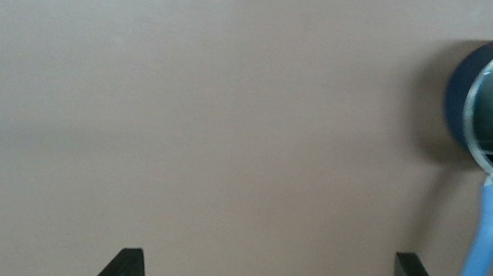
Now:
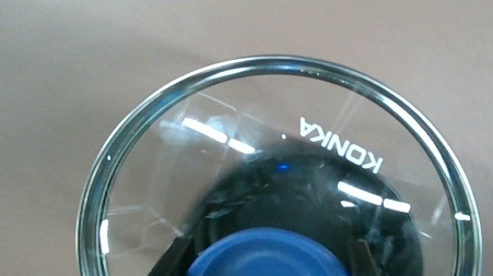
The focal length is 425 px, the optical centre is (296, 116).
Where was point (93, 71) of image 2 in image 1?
[343, 43]
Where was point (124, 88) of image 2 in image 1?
[366, 47]
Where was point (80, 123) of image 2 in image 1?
[344, 79]
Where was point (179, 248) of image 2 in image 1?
on the gripper
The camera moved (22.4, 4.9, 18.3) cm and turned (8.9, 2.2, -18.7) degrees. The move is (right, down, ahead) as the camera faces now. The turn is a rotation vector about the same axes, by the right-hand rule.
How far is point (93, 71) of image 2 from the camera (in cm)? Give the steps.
In image 1: (343, 43)
Lens distortion: small
Corrected for the turn = (343, 43) rotated by (-8.9, -2.2, 18.7) degrees = (336, 125)
Disparity in x = 336 − 93 = 243 px
Pixels from centre = 336 − 296 = 40 px
Depth = (focal length × move right − pixels from centre × move ahead) / disparity = (425 × 22.4 − 40 × 18.3) / 243 = (9520 − 732) / 243 = 8788 / 243 = 36.2 cm
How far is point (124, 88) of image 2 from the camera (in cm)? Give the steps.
In image 1: (366, 47)
Lens distortion: small
Corrected for the turn = (366, 47) rotated by (-8.9, -2.2, 18.7) degrees = (357, 136)
Disparity in x = 357 − 124 = 233 px
Pixels from centre = 357 − 296 = 61 px
Depth = (focal length × move right − pixels from centre × move ahead) / disparity = (425 × 22.4 − 61 × 18.3) / 233 = (9520 − 1116.3) / 233 = 8403.7 / 233 = 36.1 cm
